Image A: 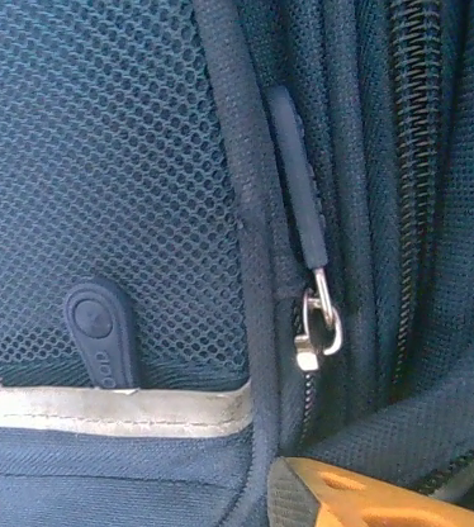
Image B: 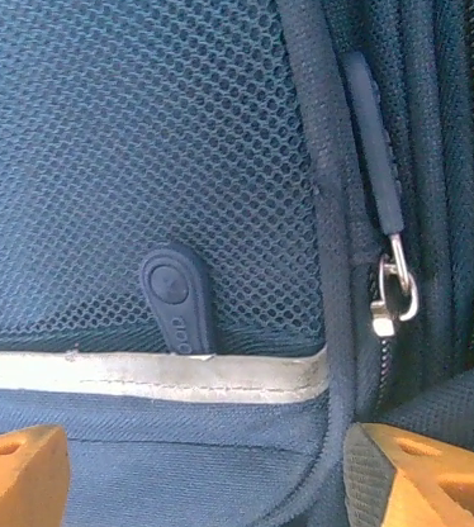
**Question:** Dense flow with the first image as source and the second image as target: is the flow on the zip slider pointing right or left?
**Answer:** right

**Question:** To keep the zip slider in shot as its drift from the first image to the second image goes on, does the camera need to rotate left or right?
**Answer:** right

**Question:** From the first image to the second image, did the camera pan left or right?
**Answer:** left

